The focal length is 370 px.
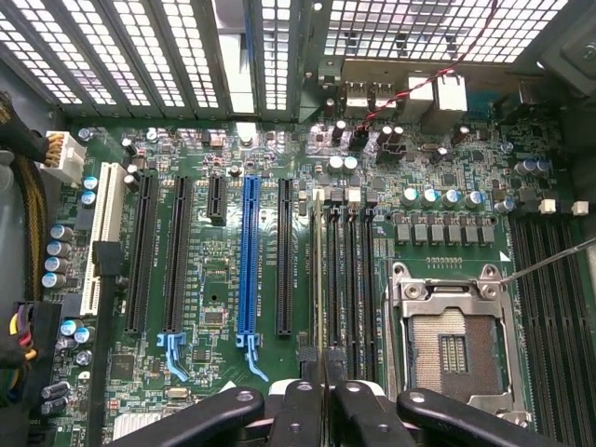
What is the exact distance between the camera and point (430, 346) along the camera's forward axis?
0.204 metres

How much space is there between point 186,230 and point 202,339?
0.063 m

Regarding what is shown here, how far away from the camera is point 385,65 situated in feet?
0.698

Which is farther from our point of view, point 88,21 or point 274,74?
point 274,74

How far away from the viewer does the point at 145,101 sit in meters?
0.216

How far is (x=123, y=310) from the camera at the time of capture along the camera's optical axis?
20.3cm

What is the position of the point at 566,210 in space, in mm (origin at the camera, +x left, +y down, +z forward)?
(-159, -10, 213)

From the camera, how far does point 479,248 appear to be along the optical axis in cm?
22.2

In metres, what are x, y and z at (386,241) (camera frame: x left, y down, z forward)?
(-0.054, 0.008, 0.220)

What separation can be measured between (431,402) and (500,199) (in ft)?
0.567

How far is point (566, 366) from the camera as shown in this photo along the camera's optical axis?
0.206 metres

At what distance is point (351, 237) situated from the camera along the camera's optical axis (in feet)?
0.716

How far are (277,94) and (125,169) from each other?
10.3 cm

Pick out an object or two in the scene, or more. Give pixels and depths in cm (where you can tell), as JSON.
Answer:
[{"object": "ram", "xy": [318, 280]}, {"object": "socket", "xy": [453, 349], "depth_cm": 20.4}]

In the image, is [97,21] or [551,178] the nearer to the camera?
[97,21]

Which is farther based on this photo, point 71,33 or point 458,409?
point 71,33

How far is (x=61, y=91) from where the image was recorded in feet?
0.680

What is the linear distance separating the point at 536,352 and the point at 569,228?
80mm
